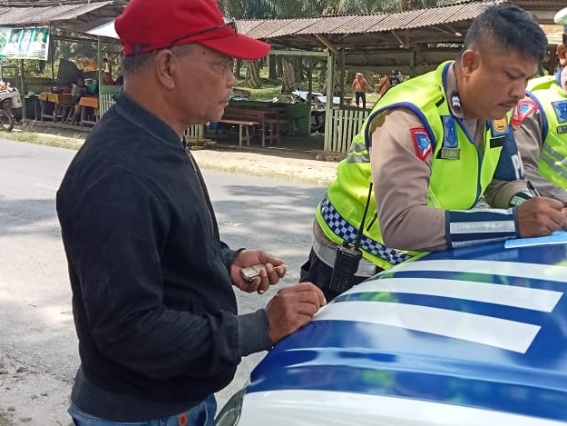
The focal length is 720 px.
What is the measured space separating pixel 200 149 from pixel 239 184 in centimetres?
540

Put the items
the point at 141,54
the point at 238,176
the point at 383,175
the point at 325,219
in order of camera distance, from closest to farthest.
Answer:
the point at 141,54, the point at 383,175, the point at 325,219, the point at 238,176

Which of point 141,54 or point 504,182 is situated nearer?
point 141,54

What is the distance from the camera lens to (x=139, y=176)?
140 cm

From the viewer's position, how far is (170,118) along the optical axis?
5.14ft

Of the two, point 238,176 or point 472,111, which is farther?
point 238,176

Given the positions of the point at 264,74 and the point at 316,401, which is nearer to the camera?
the point at 316,401

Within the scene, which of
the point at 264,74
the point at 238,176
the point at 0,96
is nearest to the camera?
the point at 238,176

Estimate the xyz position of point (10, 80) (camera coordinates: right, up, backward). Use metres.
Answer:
(-8.03, 3.93, -22.02)

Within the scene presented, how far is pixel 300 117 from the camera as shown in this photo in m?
18.3

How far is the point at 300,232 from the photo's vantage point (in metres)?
7.07

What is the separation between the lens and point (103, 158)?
142 centimetres

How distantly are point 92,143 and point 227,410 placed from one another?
1.94 ft

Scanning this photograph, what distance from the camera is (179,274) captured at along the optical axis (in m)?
1.52

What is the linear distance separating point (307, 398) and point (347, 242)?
1203mm

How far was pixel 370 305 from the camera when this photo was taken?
1.41m

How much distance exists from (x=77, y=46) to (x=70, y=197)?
35.4m

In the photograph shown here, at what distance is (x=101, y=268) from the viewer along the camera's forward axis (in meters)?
1.38

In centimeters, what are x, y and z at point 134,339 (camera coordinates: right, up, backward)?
(-28, -23, -140)

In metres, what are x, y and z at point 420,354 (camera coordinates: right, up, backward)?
(0.21, -0.22, -1.13)

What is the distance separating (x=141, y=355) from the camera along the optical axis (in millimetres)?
1428

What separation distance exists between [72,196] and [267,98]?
24276 mm

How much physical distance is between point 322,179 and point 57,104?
39.7 ft
